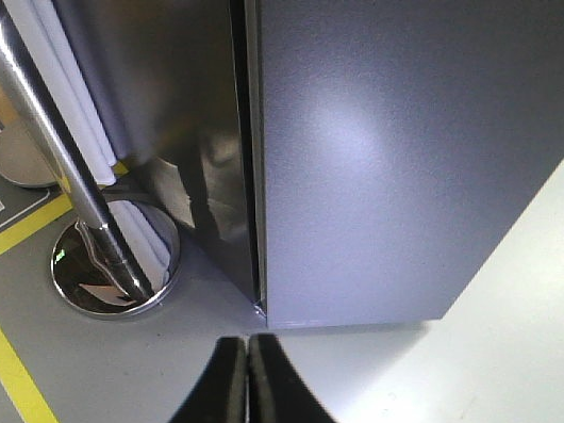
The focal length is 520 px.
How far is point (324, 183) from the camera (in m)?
0.648
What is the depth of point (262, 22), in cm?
46.3
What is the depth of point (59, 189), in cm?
135.0
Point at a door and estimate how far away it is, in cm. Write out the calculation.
Pixel: (397, 161)
Opposite edges: (264, 164), (558, 164)
Apparent span = 558 - 264 = 294 px
Real span ~ 33.6 cm
Depth = focal length * real span / apparent span = 520 * 33.6 / 294 = 59.4 cm
